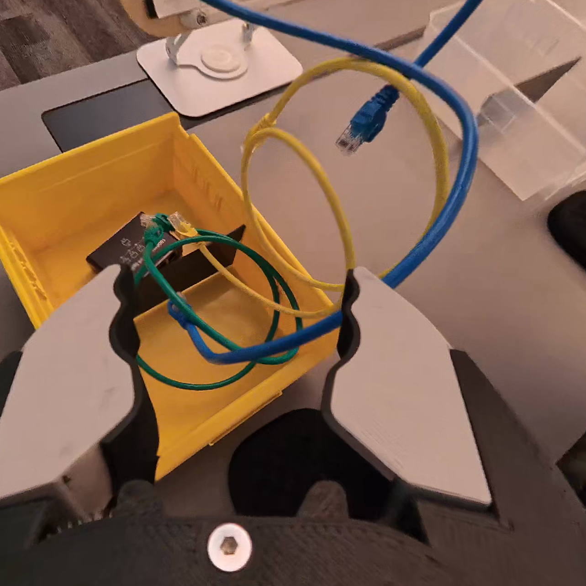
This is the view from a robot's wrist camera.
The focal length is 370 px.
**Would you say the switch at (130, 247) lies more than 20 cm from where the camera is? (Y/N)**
Y

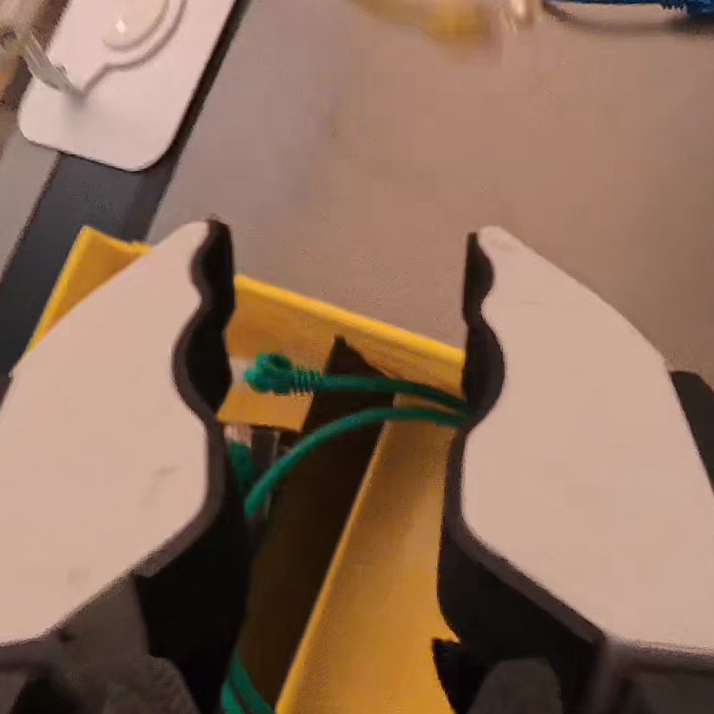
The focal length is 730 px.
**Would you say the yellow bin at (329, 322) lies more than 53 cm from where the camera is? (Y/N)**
N

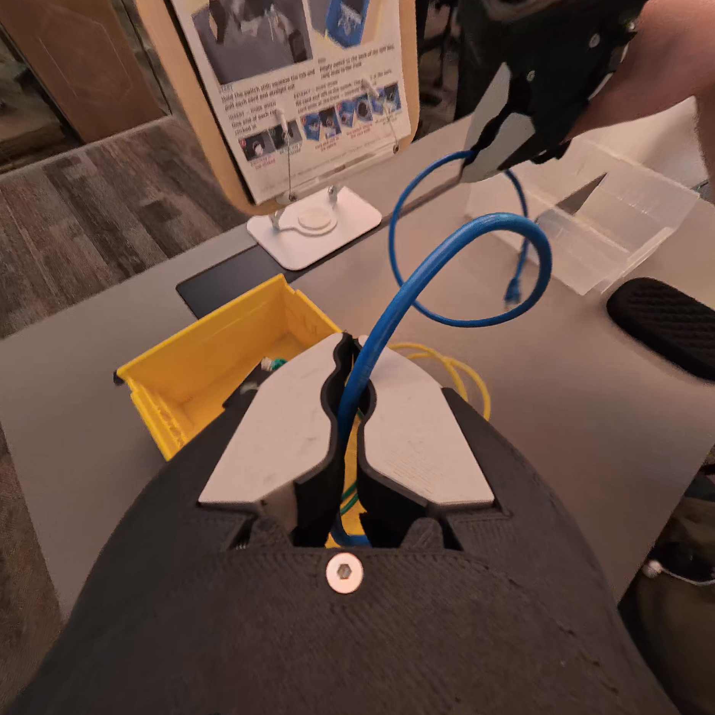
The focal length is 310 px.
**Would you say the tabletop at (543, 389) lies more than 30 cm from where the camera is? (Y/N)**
Y

